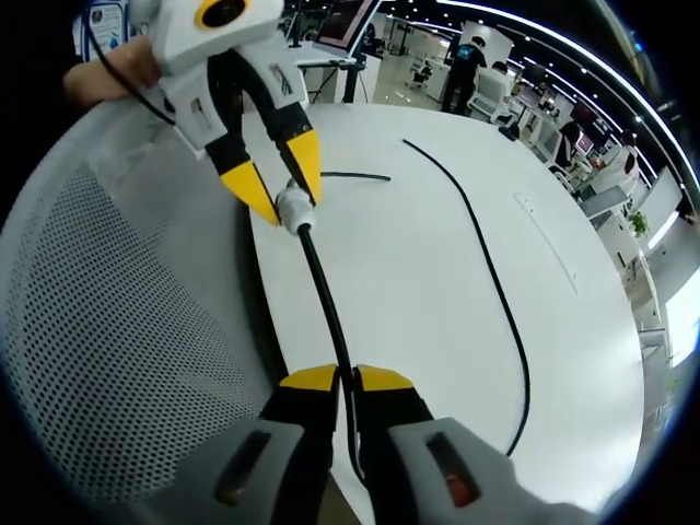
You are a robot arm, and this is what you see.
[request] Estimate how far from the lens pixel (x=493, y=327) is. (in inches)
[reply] About 10.1 in
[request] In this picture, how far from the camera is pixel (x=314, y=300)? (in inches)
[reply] About 9.6 in
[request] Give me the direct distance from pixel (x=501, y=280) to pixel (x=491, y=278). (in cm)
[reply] About 2.2 cm
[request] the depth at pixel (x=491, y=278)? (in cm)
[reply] About 29.9 cm
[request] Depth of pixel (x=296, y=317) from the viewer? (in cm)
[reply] About 23.1 cm
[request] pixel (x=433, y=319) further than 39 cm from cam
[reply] No
